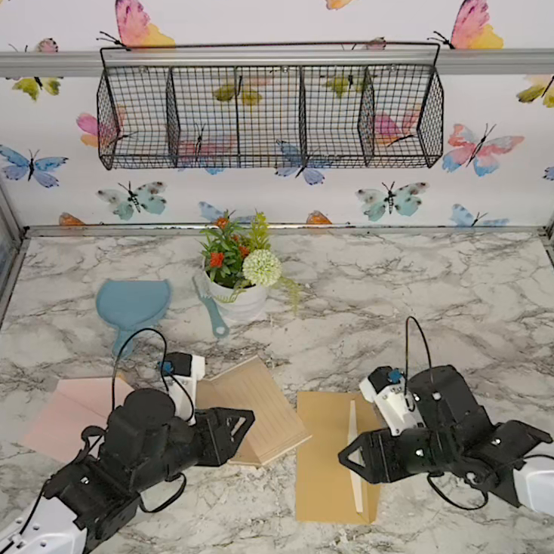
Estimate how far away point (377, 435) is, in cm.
73.8
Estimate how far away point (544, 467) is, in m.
0.570
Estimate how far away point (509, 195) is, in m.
1.192
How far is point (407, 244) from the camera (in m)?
1.221
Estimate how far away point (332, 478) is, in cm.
89.4
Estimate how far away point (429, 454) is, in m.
0.705
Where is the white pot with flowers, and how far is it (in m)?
(239, 265), 0.973 m
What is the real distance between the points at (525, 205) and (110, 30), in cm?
90.0
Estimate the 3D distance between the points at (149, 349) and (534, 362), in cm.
70.1
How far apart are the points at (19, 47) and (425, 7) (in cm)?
67.5
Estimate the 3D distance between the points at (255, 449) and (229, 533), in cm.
13.5
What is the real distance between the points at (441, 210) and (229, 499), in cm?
75.5
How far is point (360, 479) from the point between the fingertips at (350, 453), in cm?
8.6
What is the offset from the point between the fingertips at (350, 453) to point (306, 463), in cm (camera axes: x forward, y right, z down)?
8.0, -5.7, 3.9
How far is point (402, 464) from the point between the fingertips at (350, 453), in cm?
10.9
